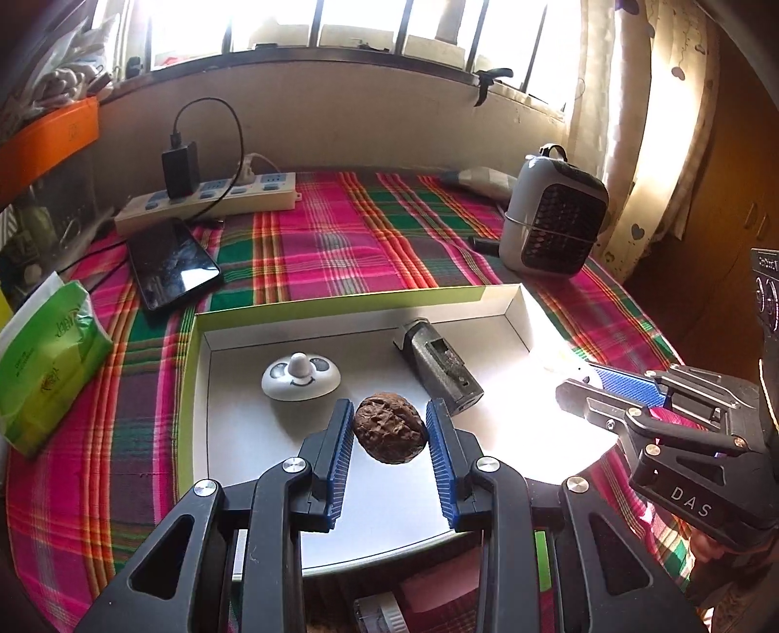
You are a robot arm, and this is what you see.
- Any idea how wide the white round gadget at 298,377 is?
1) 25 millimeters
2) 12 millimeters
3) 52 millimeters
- 1
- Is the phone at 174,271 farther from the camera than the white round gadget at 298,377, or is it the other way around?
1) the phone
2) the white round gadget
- 1
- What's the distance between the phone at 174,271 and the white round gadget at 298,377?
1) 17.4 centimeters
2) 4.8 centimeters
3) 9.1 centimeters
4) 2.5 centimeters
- 1
